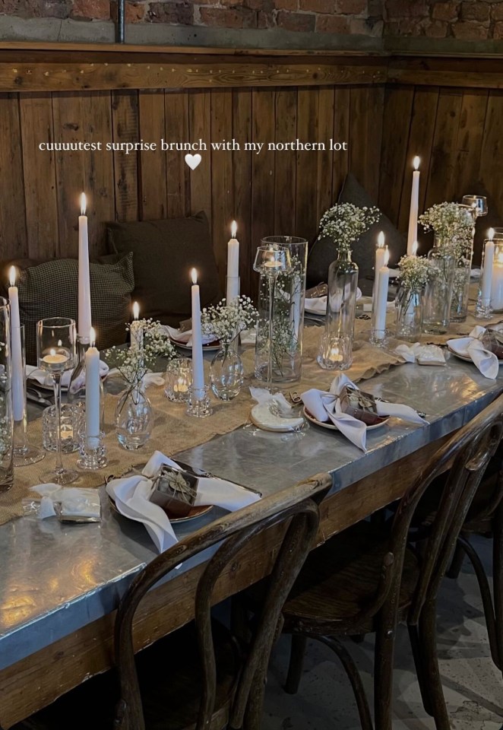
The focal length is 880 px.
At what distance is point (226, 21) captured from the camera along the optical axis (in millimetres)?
3771

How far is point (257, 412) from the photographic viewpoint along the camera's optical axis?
2014mm

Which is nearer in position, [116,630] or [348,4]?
[116,630]

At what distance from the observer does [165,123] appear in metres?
3.60

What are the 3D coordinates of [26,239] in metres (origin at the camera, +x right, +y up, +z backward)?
(-0.83, 0.46, -3.24)

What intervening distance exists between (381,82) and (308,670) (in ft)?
10.4

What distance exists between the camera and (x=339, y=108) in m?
4.34

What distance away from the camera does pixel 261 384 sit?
2217 mm

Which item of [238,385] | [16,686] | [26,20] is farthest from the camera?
[26,20]

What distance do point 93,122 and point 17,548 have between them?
2.29 meters

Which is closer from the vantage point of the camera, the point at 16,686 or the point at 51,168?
the point at 16,686

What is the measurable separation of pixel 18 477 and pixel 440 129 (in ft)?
11.1

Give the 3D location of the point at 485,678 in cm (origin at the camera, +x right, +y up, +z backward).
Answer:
(64, -85, -239)

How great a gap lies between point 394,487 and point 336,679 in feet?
2.15

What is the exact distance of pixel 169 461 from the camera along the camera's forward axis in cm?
168

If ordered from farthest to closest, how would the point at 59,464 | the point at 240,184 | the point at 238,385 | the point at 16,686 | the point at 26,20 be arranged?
1. the point at 240,184
2. the point at 26,20
3. the point at 238,385
4. the point at 59,464
5. the point at 16,686

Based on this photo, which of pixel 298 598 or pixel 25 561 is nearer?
pixel 25 561

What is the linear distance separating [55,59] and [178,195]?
0.81m

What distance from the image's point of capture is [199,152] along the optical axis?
3.75m

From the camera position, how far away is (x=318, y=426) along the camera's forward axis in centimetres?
199

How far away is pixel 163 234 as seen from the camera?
3.53 m

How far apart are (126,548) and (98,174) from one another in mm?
2268

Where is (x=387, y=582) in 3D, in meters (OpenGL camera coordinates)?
(0.28, -0.44, -1.78)
